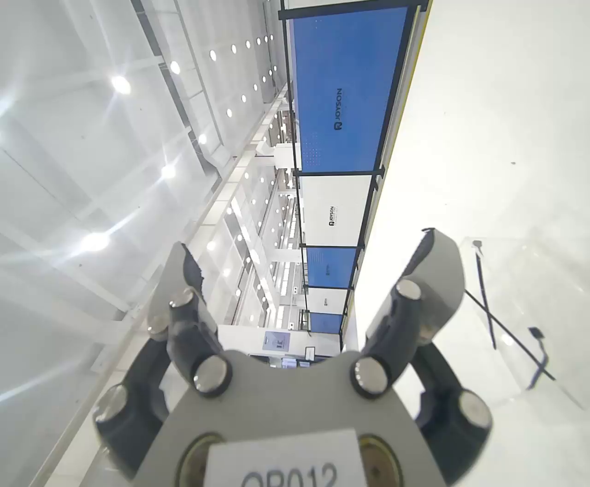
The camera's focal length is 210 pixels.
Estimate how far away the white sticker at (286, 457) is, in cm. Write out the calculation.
True span ≈ 3.3 cm
Opposite edges: (207, 457), (361, 457)
Apparent span = 361 − 207 = 154 px
Distance = focal length × true span / apparent span = 210 × 3.3 / 154 = 4.5 cm
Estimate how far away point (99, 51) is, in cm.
216.0
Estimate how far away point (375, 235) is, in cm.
58.7
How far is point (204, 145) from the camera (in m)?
3.735
